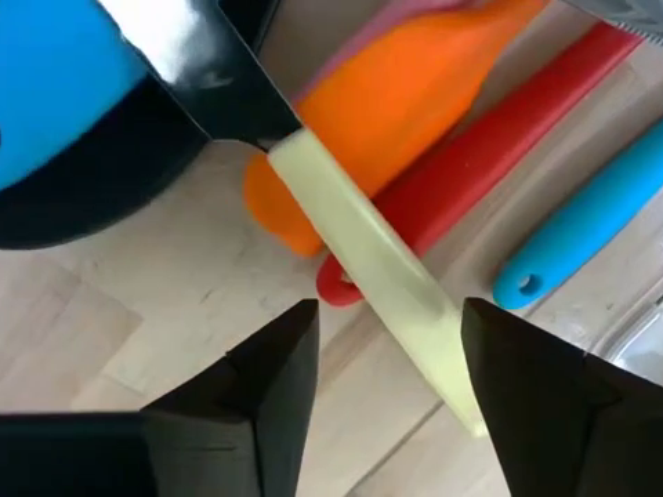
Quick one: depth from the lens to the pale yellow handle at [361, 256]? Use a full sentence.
The z-distance from the camera to the pale yellow handle at [361, 256] is 10.2 centimeters.
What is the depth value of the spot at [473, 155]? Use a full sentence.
The range from the camera to the spot at [473, 155] is 10.9 centimeters.
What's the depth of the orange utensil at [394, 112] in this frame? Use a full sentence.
The orange utensil at [394, 112] has a depth from the camera of 10.0 centimeters.
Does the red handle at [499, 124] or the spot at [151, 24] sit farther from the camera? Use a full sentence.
Of the red handle at [499, 124] and the spot at [151, 24], the one with the larger depth is the red handle at [499, 124].
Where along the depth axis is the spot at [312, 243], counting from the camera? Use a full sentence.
The spot at [312, 243] appears at a camera distance of 11.2 centimeters.
